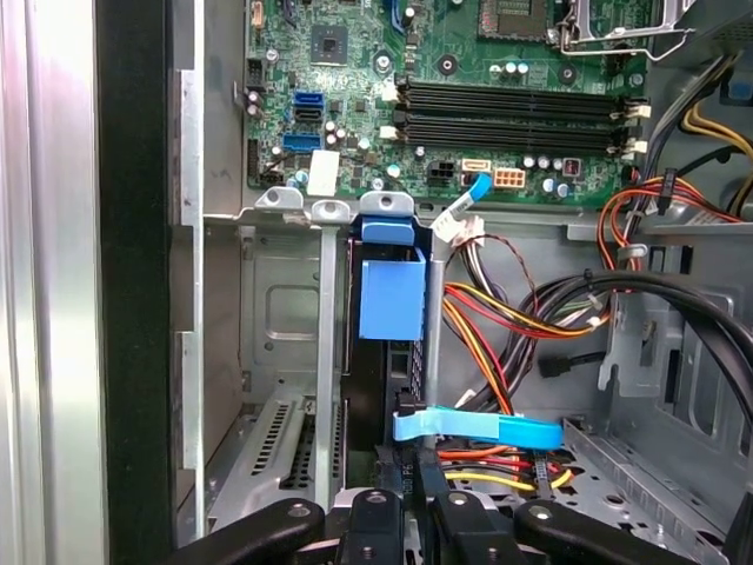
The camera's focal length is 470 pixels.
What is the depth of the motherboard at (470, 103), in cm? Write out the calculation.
Real size ≈ 23.6 cm
Edges: (246, 103), (646, 103)
Size in the image = 646 - 246 = 400 px
Distance from the camera = focal length * real size / size in the image = 470 * 23.6 / 400 = 27.7 cm
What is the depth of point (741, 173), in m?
0.31
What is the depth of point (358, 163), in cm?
28.3
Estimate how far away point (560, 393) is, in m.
0.32
